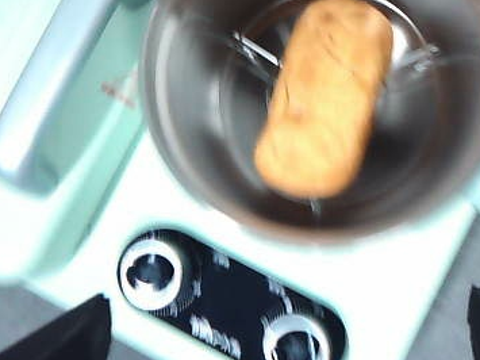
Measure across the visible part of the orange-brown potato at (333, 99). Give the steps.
Real span ≈ 4.4 cm
Edges: (274, 82), (374, 112)
Apparent span = sqrt((374 - 274)^2 + (112 - 82)^2) = 104 px
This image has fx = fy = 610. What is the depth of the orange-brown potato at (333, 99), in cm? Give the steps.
Depth = focal length * real span / apparent span = 610 * 4.4 / 104 = 25.8 cm
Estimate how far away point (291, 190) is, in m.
0.257
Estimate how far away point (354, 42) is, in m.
0.254
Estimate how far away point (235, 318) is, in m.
0.327
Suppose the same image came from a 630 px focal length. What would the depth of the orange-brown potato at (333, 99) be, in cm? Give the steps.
Depth = focal length * real span / apparent span = 630 * 4.4 / 104 = 26.7 cm
